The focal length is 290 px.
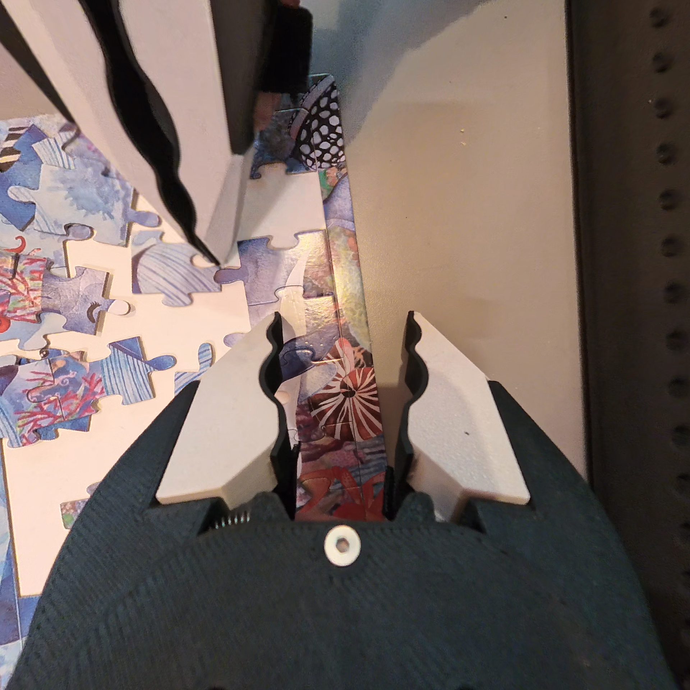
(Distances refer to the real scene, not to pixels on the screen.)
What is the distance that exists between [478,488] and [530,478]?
0.012 m

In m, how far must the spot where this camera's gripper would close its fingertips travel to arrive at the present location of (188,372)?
0.089

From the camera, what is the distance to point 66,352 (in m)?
0.155

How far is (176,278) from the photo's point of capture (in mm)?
155

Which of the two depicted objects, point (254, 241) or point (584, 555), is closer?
point (584, 555)

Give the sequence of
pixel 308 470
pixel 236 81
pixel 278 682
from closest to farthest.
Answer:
pixel 278 682 < pixel 236 81 < pixel 308 470

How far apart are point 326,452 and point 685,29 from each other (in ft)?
0.874

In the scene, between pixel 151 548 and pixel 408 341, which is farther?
pixel 408 341

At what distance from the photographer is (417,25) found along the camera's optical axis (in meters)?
0.156

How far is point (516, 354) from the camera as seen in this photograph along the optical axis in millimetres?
155

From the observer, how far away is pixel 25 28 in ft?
0.268

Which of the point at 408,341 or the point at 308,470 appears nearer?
the point at 408,341

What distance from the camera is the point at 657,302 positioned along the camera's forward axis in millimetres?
134

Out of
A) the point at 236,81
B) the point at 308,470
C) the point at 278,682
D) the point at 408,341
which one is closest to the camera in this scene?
the point at 278,682

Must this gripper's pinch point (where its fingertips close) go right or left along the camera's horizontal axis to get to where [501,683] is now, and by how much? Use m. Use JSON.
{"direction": "right", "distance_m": 0.020}

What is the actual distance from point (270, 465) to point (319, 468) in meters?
0.093

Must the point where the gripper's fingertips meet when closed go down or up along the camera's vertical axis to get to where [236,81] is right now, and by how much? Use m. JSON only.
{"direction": "up", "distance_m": 0.059}

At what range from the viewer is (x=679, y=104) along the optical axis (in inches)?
5.30

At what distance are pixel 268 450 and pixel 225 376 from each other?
3.4 cm

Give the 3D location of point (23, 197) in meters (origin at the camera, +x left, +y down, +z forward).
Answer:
(0.173, -0.079, 0.156)

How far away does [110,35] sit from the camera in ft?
0.272

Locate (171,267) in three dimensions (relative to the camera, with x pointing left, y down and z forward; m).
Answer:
(0.093, -0.042, 0.155)

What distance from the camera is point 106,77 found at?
87 mm

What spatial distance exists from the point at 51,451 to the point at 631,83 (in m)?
0.343

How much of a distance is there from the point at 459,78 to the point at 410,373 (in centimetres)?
16.7

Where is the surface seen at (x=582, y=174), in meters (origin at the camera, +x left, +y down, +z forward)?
(-0.122, -0.088, 0.149)

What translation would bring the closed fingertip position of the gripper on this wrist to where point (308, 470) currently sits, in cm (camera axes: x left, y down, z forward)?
(1.9, 8.2, 0.3)
